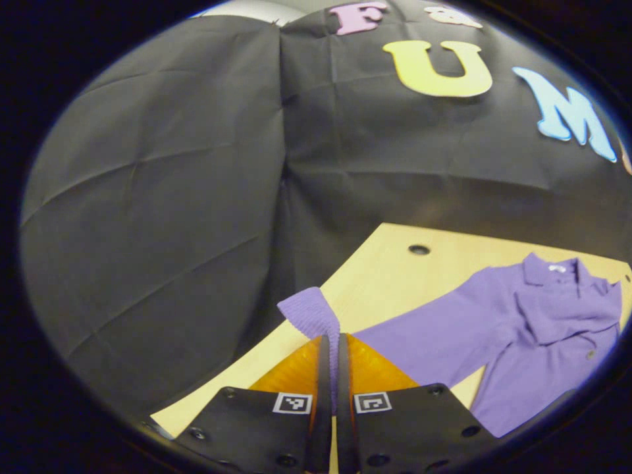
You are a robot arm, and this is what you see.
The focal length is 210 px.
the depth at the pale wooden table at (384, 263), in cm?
45.1
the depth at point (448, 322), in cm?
24.3
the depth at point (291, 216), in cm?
98.2
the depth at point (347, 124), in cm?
65.6
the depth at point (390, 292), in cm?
35.1
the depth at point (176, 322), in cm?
51.9
